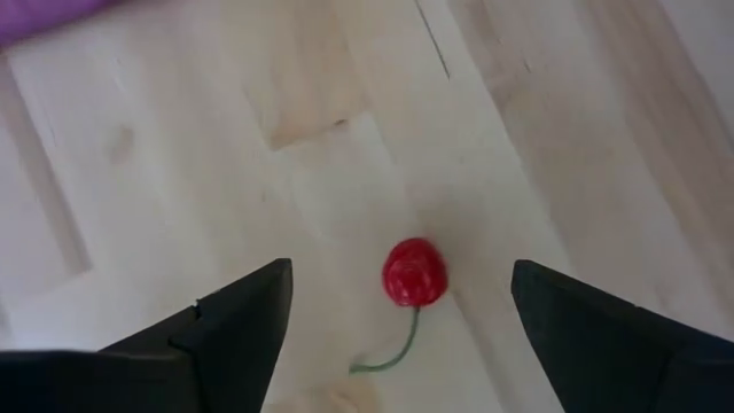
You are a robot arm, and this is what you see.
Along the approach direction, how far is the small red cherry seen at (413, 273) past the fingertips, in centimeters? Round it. 2 cm
